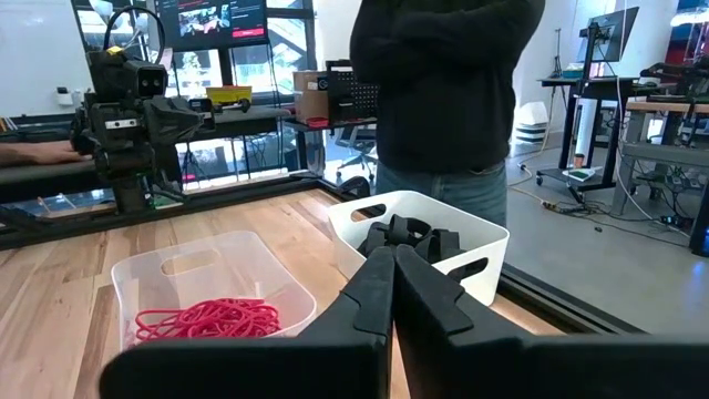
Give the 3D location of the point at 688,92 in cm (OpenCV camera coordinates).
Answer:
(212.8, -70.3, 232.9)

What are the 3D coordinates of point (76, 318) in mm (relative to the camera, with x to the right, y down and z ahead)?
(-317, 131, 397)

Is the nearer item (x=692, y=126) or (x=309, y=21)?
(x=692, y=126)

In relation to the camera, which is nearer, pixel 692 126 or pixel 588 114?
pixel 692 126

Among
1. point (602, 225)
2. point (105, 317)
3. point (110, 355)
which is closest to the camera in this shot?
point (110, 355)

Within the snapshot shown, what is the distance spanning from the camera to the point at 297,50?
3274 millimetres

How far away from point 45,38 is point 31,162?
1971mm

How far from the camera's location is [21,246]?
1.905 feet

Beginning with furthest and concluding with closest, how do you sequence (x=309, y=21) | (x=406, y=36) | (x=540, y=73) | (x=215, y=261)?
(x=540, y=73) > (x=309, y=21) > (x=406, y=36) > (x=215, y=261)

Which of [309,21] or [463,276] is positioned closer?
[463,276]

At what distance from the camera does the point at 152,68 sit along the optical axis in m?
0.523

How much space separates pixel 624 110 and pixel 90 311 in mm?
3405

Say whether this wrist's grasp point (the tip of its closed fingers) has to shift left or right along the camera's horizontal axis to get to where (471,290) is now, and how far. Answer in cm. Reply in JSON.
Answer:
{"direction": "right", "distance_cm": 10.0}

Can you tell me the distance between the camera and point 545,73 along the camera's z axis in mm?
4086

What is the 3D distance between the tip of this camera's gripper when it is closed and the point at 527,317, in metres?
0.324

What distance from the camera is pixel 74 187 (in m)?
0.839

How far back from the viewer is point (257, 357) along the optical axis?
0.034 m

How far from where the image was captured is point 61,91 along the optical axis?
2254mm

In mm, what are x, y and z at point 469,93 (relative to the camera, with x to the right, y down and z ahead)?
(203, -202, 680)

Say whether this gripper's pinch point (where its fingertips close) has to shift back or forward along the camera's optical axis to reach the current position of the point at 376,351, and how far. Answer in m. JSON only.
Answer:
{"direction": "back", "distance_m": 0.074}

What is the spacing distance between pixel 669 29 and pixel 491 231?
160.95 inches

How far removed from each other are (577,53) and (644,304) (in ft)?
10.143

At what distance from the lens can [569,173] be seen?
3315 mm

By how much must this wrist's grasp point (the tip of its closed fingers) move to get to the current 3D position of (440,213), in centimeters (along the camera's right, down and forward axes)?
(9.2, -0.2, 36.2)

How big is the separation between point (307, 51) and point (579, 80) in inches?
96.50

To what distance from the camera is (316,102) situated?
2518mm

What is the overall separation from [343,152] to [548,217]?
193.9 cm
